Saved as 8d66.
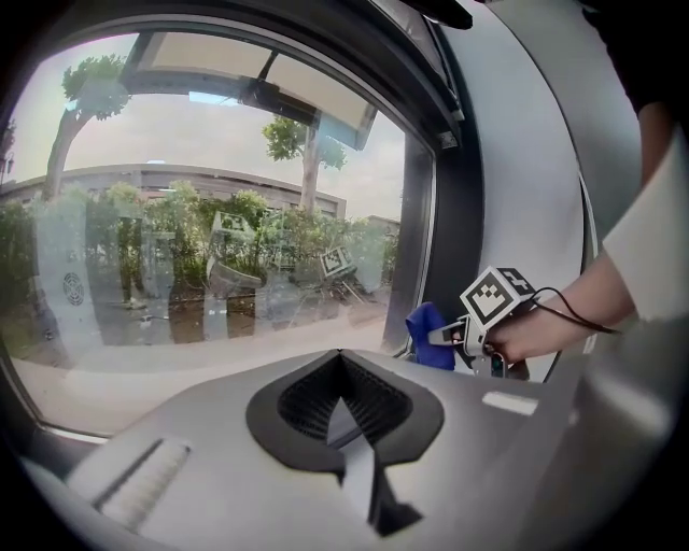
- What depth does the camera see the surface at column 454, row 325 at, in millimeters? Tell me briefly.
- About 225 millimeters from the camera.
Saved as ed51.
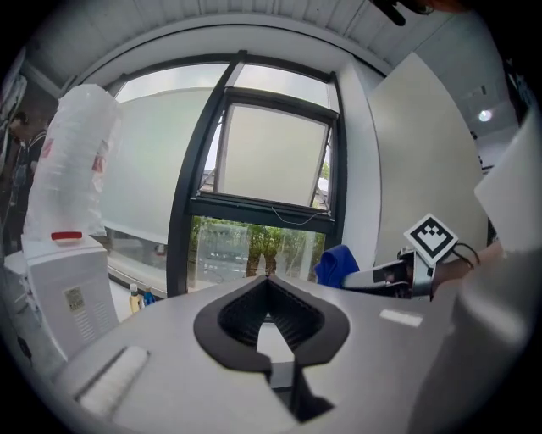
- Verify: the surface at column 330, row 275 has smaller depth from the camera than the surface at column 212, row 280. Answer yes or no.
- yes
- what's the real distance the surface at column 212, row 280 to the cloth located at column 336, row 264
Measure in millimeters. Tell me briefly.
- About 858 millimeters apart.
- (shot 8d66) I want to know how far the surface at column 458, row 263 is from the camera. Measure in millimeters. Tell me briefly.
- It's about 350 millimeters away.
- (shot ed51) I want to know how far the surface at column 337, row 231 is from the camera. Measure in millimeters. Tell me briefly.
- Estimated at 710 millimeters.
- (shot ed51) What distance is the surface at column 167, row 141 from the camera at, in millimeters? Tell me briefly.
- The camera is 682 millimeters from the surface at column 167, row 141.
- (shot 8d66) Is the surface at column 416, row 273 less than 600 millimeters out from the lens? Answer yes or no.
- yes
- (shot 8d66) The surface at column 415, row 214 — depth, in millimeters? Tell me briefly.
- Estimated at 398 millimeters.
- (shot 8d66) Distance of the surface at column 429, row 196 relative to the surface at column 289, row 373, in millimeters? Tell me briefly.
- It comes to 477 millimeters.
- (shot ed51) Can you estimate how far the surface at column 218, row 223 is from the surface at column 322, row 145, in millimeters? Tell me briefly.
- Just about 964 millimeters.
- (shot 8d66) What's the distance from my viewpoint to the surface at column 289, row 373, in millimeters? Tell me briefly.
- The camera is 72 millimeters from the surface at column 289, row 373.
